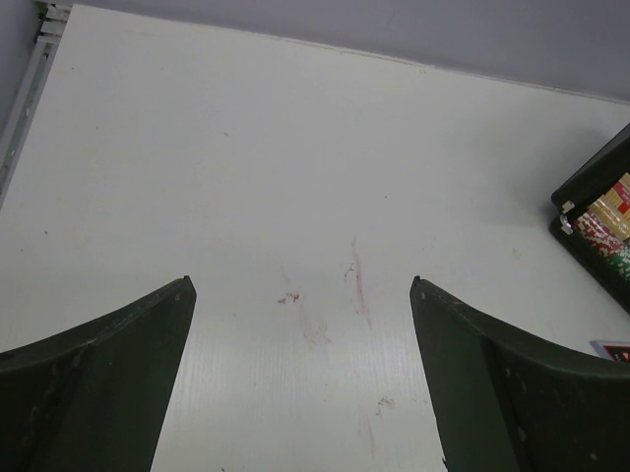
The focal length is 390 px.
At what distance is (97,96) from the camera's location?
0.486 metres

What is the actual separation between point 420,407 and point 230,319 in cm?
22.6

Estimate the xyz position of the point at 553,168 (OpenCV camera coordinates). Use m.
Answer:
(0.388, -0.118, 0.627)

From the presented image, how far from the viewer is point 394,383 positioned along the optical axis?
0.419m

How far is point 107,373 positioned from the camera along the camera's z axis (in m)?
0.090

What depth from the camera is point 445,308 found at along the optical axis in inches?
4.38

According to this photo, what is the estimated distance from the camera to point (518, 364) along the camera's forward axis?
0.235ft

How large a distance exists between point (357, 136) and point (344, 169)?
0.067 metres

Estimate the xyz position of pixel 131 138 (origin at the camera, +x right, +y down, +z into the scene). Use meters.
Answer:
(-0.230, -0.127, 0.472)

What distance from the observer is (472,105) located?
64.5 centimetres

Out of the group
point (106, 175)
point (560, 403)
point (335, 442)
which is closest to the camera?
point (560, 403)

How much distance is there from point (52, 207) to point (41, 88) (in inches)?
6.96

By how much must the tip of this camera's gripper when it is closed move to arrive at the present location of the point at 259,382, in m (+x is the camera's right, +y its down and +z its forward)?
(-0.052, 0.124, 0.239)

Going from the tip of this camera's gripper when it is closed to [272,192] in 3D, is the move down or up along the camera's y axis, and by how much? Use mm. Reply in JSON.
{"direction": "up", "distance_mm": 80}

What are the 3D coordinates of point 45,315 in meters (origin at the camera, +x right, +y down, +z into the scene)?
(-0.263, 0.072, 0.369)

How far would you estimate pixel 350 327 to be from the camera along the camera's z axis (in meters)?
0.435

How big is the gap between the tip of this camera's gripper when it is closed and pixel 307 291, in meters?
0.294

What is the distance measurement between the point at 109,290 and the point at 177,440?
0.532ft

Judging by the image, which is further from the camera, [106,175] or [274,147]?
[274,147]

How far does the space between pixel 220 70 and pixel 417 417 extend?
519 mm

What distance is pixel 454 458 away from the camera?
10.5cm

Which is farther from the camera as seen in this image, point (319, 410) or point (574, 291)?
point (574, 291)

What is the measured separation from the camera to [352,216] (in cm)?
49.7

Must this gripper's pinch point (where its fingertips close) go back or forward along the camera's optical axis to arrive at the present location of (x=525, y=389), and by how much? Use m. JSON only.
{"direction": "back", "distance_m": 0.081}

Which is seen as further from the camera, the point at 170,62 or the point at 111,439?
the point at 170,62

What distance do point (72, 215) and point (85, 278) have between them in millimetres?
76

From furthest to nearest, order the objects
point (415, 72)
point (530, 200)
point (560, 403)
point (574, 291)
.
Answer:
point (415, 72), point (530, 200), point (574, 291), point (560, 403)
